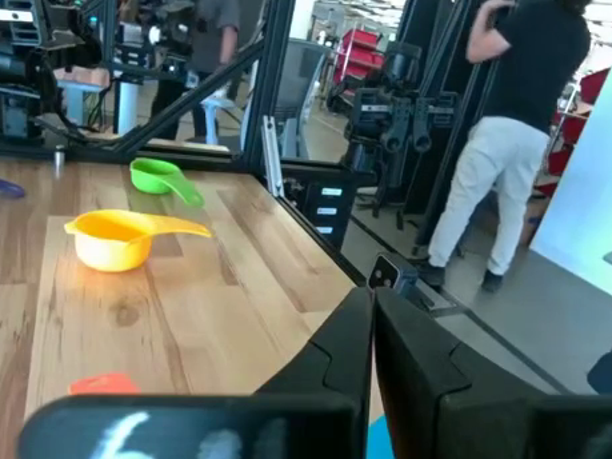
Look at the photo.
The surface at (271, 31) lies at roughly 73.3 cm from the camera.
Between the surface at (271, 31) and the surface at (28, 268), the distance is 52.7 cm.
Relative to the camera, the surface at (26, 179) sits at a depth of 59.7 cm.
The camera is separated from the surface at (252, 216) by 64.3 cm.
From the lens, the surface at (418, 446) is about 6.9 cm away.
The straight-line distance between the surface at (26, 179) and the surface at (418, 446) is 66.3 cm.
